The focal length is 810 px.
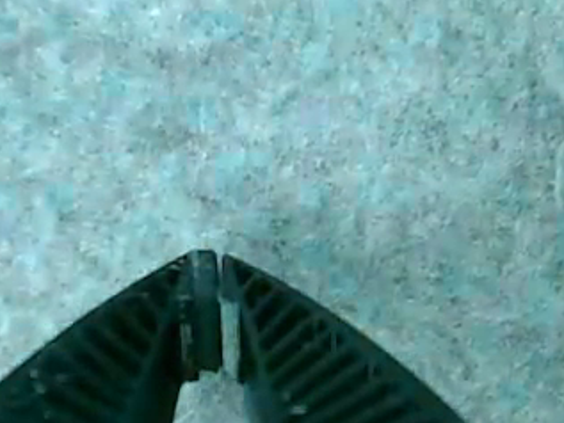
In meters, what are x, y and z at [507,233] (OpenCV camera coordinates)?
(0.039, 0.004, 0.143)

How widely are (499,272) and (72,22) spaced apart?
0.085 m

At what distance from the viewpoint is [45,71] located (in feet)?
0.435

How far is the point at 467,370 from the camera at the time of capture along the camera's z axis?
0.472 ft

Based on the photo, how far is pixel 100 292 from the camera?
136mm

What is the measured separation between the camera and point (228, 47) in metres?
0.136

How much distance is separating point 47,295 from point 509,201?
8.1 cm

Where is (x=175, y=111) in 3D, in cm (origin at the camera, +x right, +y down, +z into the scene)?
(-1.8, -1.7, 13.5)

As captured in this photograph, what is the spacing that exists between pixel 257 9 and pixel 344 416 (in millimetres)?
72

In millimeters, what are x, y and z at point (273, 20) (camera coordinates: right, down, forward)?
(-1, -33, 136)

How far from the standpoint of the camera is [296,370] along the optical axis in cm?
10.2

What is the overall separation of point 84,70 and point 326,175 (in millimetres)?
45

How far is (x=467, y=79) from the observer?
140 millimetres

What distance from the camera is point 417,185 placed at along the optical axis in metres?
0.141

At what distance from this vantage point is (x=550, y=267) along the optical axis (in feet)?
0.473

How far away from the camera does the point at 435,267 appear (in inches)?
5.59

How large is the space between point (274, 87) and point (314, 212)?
0.022 m

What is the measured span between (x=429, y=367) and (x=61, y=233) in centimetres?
6.7
